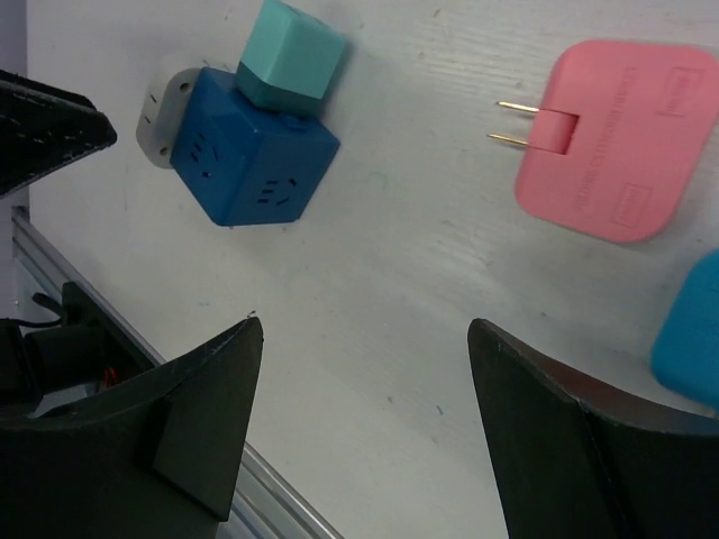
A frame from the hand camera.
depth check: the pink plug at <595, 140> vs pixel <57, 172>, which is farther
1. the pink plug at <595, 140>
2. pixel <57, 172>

2.

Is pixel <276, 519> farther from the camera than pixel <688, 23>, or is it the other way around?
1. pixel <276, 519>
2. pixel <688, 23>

1.

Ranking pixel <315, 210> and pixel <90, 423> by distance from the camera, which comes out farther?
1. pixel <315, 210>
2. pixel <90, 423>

1.

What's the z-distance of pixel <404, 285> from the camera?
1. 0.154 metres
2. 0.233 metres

2.

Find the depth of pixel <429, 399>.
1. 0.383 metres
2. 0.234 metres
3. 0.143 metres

2.

